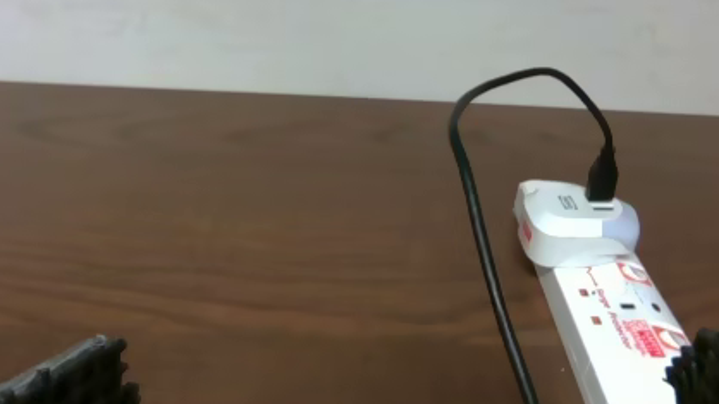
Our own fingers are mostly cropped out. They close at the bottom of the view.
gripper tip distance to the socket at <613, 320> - 24.7 cm
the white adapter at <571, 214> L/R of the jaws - Right
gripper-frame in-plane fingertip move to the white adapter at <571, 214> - Right: 10.9 cm; down: 8.6 cm
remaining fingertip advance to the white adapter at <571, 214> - 23.1 cm
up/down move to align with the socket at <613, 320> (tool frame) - Down: 12.3 cm
